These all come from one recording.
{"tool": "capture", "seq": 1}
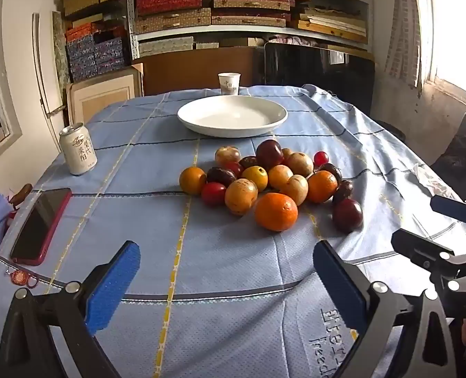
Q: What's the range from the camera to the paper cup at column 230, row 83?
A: 621 mm
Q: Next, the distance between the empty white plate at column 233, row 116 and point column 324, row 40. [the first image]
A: 1465 mm
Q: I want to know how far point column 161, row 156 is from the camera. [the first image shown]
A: 377 mm
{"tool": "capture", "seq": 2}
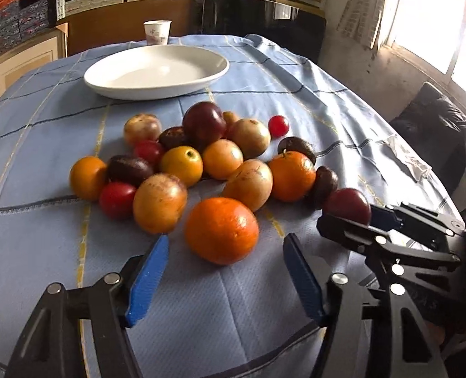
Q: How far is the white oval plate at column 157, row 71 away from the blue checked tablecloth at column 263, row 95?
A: 208 mm
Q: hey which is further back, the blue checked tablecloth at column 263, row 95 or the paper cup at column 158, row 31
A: The paper cup
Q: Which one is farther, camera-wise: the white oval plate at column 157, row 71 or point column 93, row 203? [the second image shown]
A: The white oval plate at column 157, row 71
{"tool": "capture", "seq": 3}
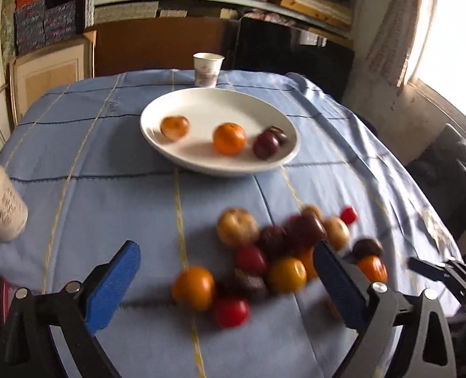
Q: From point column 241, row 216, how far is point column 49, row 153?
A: 325 mm
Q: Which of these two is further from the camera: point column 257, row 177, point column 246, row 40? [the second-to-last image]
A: Point column 246, row 40
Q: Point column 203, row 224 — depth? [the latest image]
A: 230 mm
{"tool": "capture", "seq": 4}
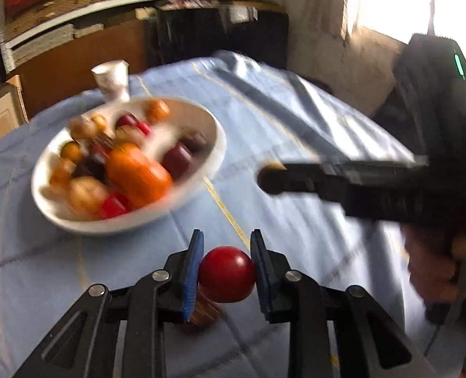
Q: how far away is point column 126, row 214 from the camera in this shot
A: 162 mm
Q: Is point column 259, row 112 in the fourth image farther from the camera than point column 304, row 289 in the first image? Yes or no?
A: Yes
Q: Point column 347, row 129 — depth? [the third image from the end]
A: 311 mm
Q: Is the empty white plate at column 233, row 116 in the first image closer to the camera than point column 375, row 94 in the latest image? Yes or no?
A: Yes
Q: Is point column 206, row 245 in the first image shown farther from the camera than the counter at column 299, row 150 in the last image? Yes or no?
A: No
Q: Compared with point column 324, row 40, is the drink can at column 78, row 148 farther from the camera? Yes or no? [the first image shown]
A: No
